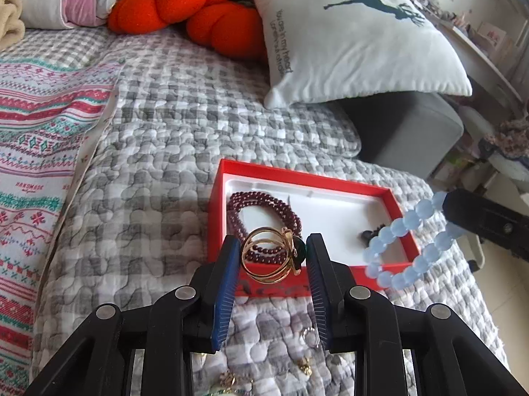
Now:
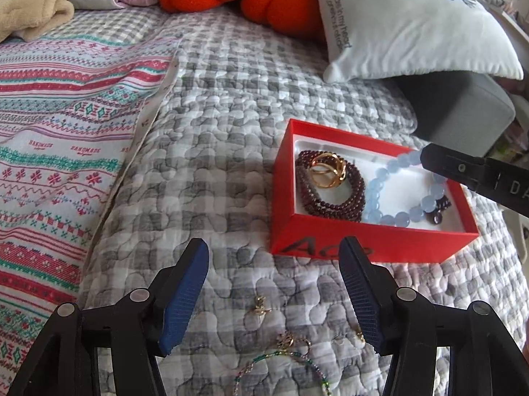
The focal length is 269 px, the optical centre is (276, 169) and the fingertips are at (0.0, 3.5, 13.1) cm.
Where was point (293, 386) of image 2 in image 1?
out of view
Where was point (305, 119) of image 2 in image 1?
[241, 152]
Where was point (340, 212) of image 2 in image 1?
[274, 257]
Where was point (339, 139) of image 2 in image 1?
[273, 176]
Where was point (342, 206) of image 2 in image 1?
[276, 250]
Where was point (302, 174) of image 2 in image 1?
[233, 218]
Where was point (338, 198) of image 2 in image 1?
[271, 240]
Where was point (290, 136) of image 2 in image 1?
[221, 177]
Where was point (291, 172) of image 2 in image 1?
[219, 218]
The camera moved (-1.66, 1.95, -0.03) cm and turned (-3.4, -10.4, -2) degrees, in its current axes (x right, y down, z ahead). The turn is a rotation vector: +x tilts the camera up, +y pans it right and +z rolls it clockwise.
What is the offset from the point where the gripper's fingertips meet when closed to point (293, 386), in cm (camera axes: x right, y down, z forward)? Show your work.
In image 1: out of view, so can't triangulate
Depth ≈ 12.8 cm
Right of the camera ≈ 1.1 cm
Down from the camera ≈ 13.7 cm
Offset = (right, down, depth) - fingertips = (1.1, 13.7, 12.8) - (0.0, 3.5, 13.1) = (1.1, 10.2, -0.3) cm
Between the fingers? no
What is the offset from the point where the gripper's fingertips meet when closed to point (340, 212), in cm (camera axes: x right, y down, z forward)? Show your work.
In image 1: (274, 257)
Lens distortion: too large to triangulate
Depth ≈ 18.8 cm
Right of the camera ≈ 4.6 cm
Down from the camera ≈ 3.1 cm
Offset = (right, down, depth) - fingertips = (4.6, 3.1, 18.8) - (0.0, 3.5, 13.1) = (4.6, -0.4, 5.7) cm
Between the fingers? no
